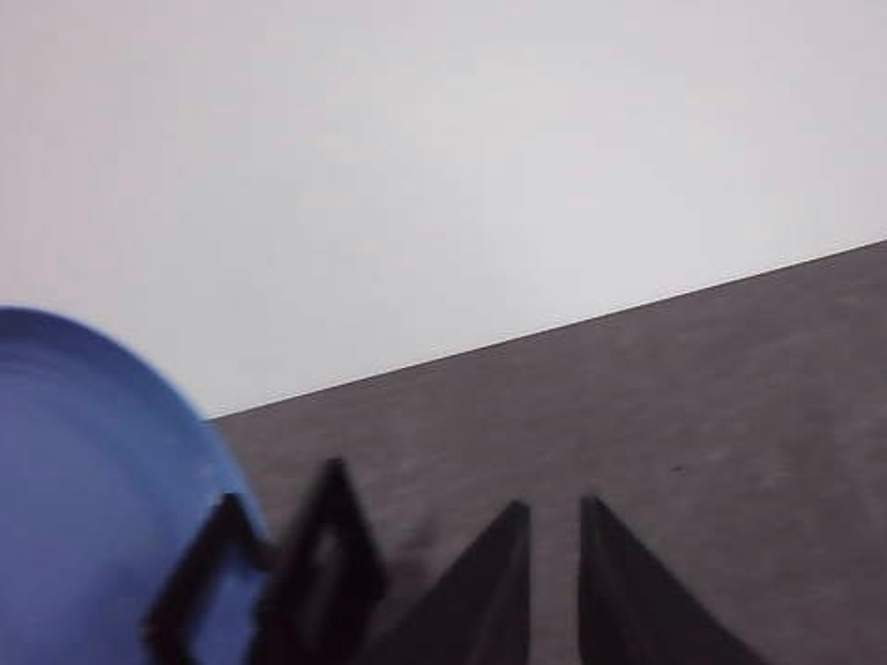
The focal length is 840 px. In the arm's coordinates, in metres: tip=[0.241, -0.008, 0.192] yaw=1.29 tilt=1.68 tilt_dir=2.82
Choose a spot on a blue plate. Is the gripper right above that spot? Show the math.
Blue plate: pixel (51, 518)
Where the gripper would land: below the picture
Error right in the picture ≈ -0.236 m
Error up in the picture ≈ 0.218 m
Picture right, in the arm's axes = (cos(yaw), sin(yaw)) = (cos(1.29), sin(1.29)) = (0.277, 0.961)
Picture up, in the arm's axes = (-sin(yaw), cos(yaw)) = (-0.961, 0.277)
Move = error right · picture right + error up · picture up = -0.236 · (0.277, 0.961) + 0.218 · (-0.961, 0.277) = (-0.275, -0.166) m
New position = tip + move = (0.241, -0.008) + (-0.275, -0.166) = (-0.034, -0.174) m
Length of the move = √((-0.275)² + (-0.166)²) = 0.321 m
Lined up (within 0.02 m)? 0.321 ≥ 0.02, so no
